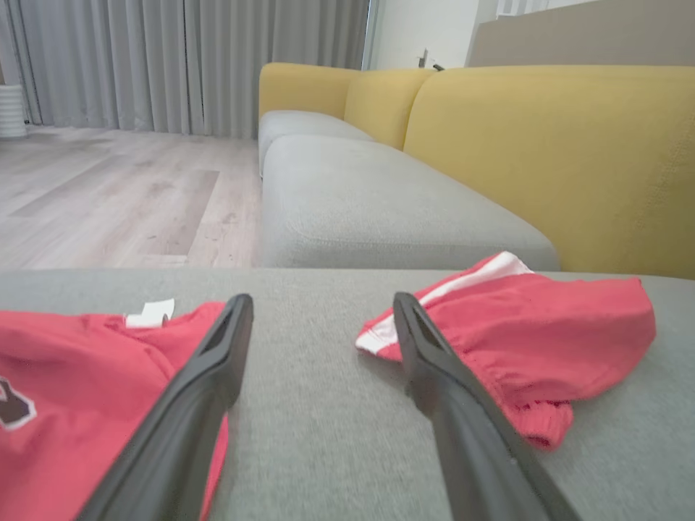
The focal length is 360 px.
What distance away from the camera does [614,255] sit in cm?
69.2

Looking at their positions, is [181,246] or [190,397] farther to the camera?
[181,246]

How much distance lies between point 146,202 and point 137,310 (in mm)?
1484

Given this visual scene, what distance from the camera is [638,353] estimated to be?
28.4cm

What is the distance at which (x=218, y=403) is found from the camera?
0.233 feet

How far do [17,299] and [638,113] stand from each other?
0.948 m

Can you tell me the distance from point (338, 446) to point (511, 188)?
908 mm

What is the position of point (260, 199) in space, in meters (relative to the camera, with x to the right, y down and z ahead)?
(-0.445, -0.312, 1.788)

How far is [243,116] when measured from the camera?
3.356 meters

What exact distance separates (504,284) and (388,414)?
0.700 feet

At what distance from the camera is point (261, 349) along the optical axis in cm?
25.8

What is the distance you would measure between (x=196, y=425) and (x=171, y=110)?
3775 mm

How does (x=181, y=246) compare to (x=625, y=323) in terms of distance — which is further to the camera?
(x=181, y=246)

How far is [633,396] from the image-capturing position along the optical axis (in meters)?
0.263

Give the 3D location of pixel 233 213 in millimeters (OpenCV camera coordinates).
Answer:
(-514, -214, 1570)

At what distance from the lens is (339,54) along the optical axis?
332.7 centimetres

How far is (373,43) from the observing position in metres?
3.058

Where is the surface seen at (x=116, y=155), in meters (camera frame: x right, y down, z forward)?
(-1.549, -0.713, 2.269)

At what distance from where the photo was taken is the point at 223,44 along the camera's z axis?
306.2 cm

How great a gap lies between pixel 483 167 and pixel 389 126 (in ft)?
2.633

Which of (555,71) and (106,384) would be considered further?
(555,71)

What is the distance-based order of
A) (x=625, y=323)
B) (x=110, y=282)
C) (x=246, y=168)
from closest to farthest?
(x=625, y=323), (x=110, y=282), (x=246, y=168)

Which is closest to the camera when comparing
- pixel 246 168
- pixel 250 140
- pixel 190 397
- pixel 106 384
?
pixel 190 397
